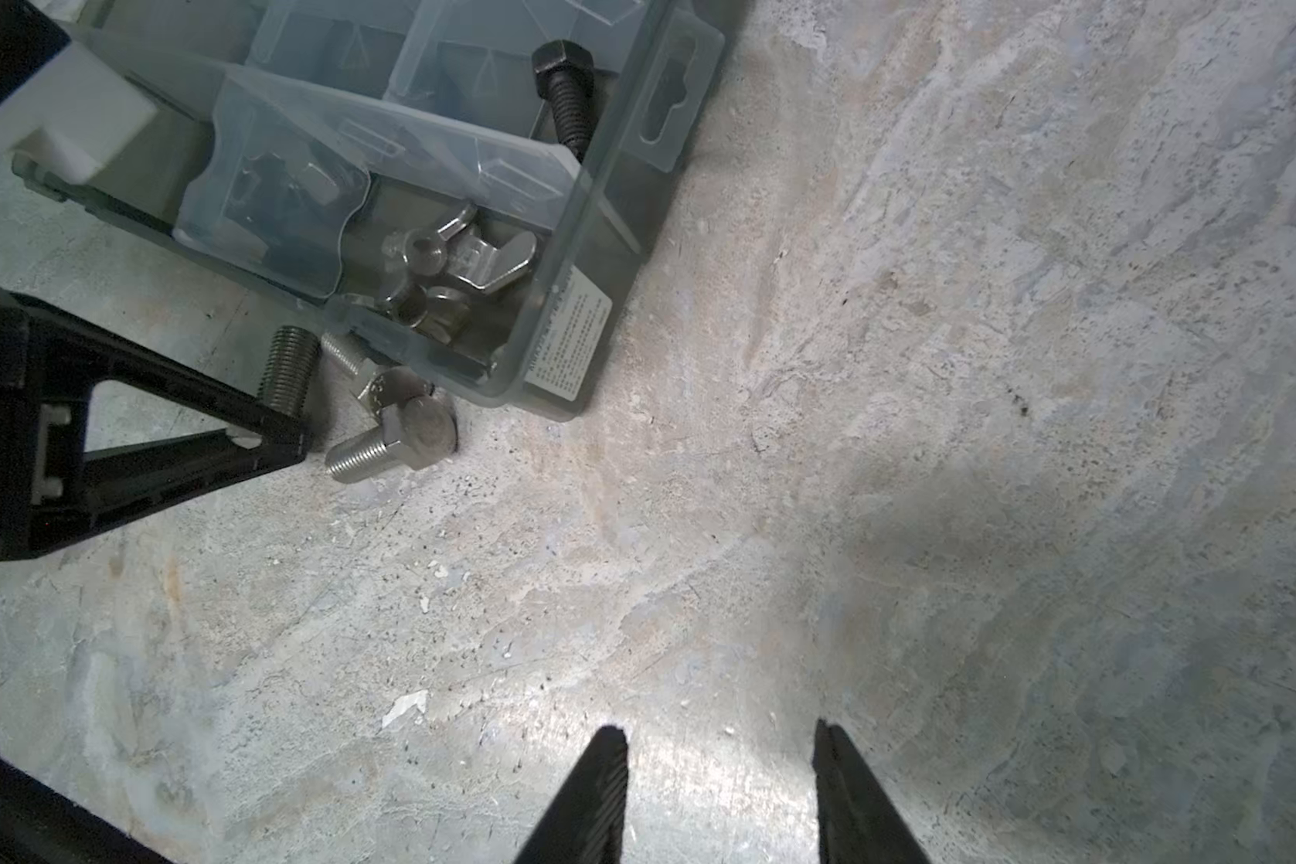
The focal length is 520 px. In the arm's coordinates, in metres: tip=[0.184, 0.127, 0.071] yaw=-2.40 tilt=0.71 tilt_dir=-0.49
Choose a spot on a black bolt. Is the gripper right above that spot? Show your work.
Black bolt: at (563, 62)
Where the gripper would land: (768, 678)
Error right in the image ≈ -0.065 m
Error up in the image ≈ 0.200 m
Image right, in the arm's axes = (cos(yaw), sin(yaw)) = (cos(-2.40), sin(-2.40)) = (-0.737, -0.675)
Image up, in the arm's axes = (-sin(yaw), cos(yaw)) = (0.675, -0.737)
Move = error right × image right + error up × image up = -0.065 × (-0.737, -0.675) + 0.200 × (0.675, -0.737) = (0.183, -0.104) m
Target = tip + move = (0.184, 0.127) + (0.183, -0.104) = (0.367, 0.023) m
Length of the move = √(0.183² + (-0.104)²) = 0.210 m
Lined up (within 0.02 m)? 0.210 ≥ 0.02, so no
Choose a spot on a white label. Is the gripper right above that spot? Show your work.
White label: at (568, 342)
Where the gripper would land: (768, 678)
Error right in the image ≈ -0.056 m
Error up in the image ≈ 0.096 m
Image right, in the arm's axes = (cos(yaw), sin(yaw)) = (cos(-2.40), sin(-2.40)) = (-0.737, -0.675)
Image up, in the arm's axes = (-sin(yaw), cos(yaw)) = (0.675, -0.737)
Move = error right × image right + error up × image up = -0.056 × (-0.737, -0.675) + 0.096 × (0.675, -0.737) = (0.106, -0.033) m
Target = tip + move = (0.184, 0.127) + (0.106, -0.033) = (0.290, 0.094) m
Length of the move = √(0.106² + (-0.033)²) = 0.111 m
Lined up (within 0.02 m)? 0.111 ≥ 0.02, so no
